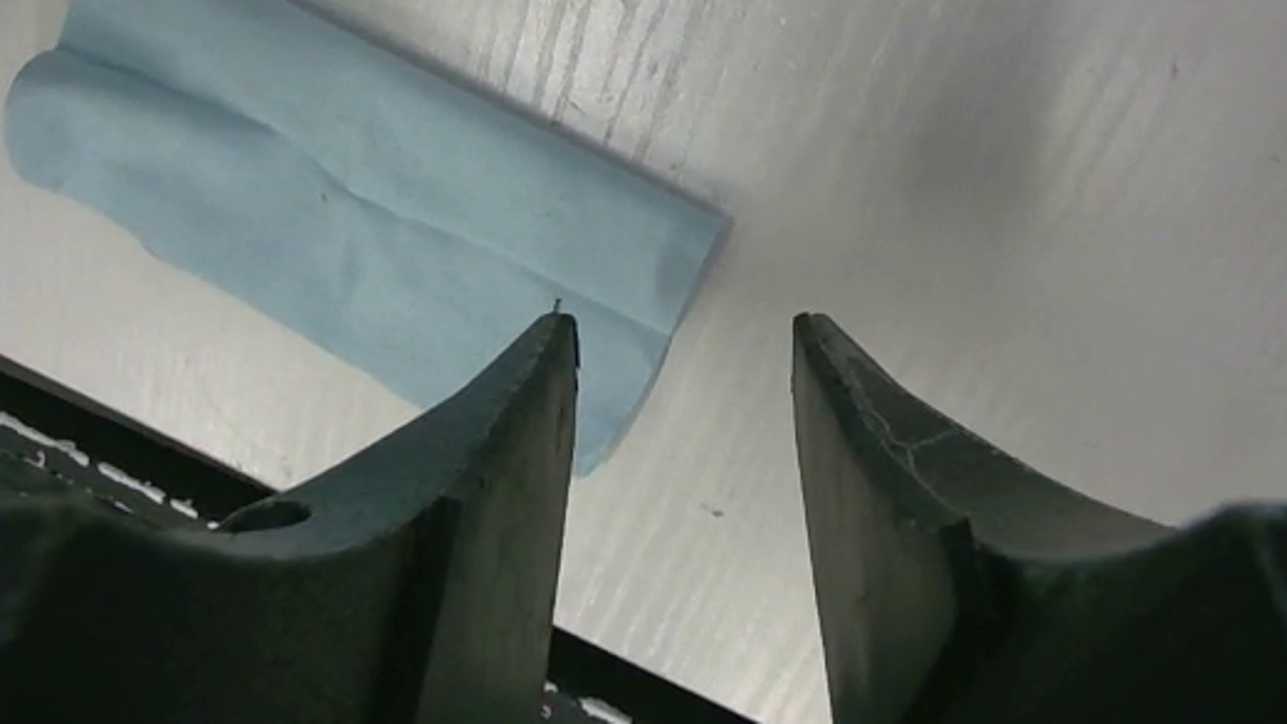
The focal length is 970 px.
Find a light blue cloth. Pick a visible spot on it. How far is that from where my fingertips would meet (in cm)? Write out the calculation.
Where the fingertips would meet: pixel (684, 332), depth: about 14.9 cm
Light blue cloth: pixel (391, 213), depth: about 18.7 cm
Forward = object depth - fingertip depth = 18.7 - 14.9 = 3.8 cm
Right of the fingertips: about -5.8 cm
Down from the fingertips: about -1.9 cm
Total distance = sqrt(forward^2 + right^2 + down^2) = sqrt(3.8^2 + (-5.8)^2 + (-1.9)^2) = 7.2 cm
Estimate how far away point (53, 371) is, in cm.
22.3
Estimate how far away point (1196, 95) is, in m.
0.147
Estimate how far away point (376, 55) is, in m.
0.179
